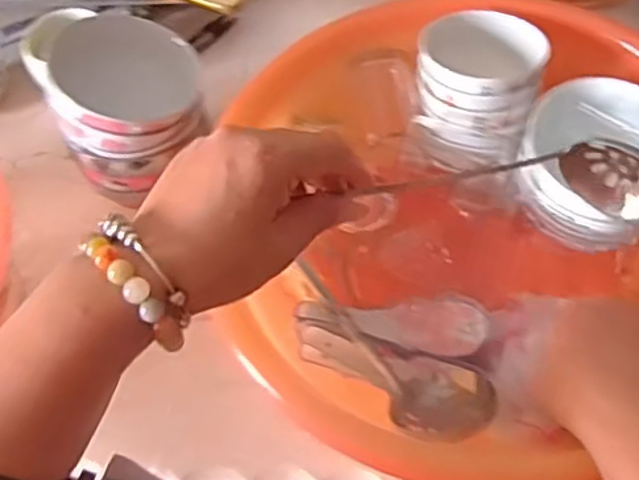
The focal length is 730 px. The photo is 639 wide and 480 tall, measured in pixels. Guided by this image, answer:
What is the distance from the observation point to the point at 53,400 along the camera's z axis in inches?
11.86

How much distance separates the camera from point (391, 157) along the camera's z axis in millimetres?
561

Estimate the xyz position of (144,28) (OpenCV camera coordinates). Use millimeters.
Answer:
(-146, -176, 611)

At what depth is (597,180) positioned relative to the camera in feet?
1.48

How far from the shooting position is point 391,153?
0.56 meters

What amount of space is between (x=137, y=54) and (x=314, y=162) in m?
0.34

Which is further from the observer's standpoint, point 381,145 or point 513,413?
point 381,145

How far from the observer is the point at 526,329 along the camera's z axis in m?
0.49

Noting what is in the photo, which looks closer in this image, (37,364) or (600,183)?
(37,364)

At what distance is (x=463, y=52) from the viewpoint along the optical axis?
0.56 meters

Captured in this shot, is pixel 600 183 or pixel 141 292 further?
pixel 600 183

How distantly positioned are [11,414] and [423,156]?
13.68 inches

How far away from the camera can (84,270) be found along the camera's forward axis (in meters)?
0.31

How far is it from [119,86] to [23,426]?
38.4 centimetres

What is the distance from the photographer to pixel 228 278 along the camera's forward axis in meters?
0.32

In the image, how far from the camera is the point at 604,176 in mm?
448

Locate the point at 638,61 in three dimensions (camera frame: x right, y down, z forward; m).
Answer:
(0.239, -0.133, 0.532)

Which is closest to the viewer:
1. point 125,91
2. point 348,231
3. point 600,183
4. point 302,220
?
point 302,220

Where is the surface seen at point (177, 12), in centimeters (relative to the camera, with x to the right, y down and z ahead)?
(-15.4, -24.7, 79.3)

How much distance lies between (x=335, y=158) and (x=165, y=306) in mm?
104

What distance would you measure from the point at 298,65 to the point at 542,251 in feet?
0.76

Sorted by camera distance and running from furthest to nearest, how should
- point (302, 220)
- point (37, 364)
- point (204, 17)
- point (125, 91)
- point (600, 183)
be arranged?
point (204, 17)
point (125, 91)
point (600, 183)
point (302, 220)
point (37, 364)

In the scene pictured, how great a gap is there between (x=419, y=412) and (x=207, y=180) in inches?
9.13
